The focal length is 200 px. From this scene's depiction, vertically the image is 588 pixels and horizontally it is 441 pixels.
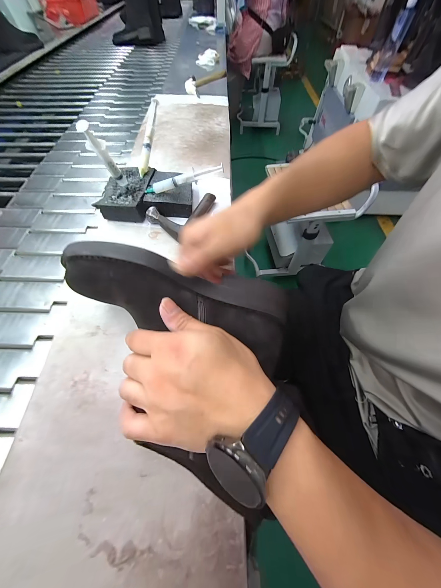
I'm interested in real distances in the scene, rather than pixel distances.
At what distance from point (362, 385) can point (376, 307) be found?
0.147 meters

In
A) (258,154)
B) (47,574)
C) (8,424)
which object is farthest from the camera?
(258,154)

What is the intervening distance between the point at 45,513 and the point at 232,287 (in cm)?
28.1

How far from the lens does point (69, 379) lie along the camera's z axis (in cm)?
24.9

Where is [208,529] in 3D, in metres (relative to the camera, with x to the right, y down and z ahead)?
(-0.011, 0.216, 0.187)

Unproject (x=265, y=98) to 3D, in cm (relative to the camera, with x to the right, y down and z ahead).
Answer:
(39.7, -172.3, 179.6)

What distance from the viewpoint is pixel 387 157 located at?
266 millimetres

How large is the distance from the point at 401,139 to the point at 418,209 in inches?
4.20

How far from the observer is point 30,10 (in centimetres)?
126.7

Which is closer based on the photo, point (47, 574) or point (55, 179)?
point (47, 574)

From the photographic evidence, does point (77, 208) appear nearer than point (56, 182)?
Yes

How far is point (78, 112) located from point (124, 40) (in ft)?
3.165

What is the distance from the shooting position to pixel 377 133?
0.273 metres

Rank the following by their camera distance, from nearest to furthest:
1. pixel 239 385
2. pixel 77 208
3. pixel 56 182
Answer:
1. pixel 239 385
2. pixel 77 208
3. pixel 56 182

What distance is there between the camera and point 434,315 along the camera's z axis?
0.617 ft

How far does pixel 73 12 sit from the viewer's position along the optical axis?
1421 millimetres

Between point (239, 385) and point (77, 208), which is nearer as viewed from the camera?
point (239, 385)

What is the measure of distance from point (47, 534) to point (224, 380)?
0.739 feet

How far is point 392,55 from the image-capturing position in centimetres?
93.7

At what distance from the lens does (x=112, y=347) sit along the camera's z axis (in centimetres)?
27.1

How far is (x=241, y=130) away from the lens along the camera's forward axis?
1.964 metres

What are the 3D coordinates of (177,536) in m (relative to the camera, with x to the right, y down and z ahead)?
(-0.039, 0.220, 0.185)

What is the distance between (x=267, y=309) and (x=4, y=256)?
536 millimetres
